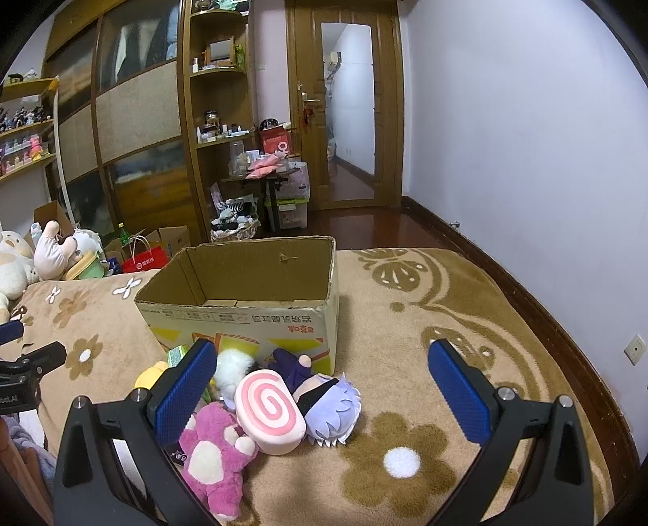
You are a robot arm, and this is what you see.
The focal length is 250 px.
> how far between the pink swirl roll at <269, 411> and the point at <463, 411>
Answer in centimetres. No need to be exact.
17
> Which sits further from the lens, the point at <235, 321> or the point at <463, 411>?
point at <235, 321>
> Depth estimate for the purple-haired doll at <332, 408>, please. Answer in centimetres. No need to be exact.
20
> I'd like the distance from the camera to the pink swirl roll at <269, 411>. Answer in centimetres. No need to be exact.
19
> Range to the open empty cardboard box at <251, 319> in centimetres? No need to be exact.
23
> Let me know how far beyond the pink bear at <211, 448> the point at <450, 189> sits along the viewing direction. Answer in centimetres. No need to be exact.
128
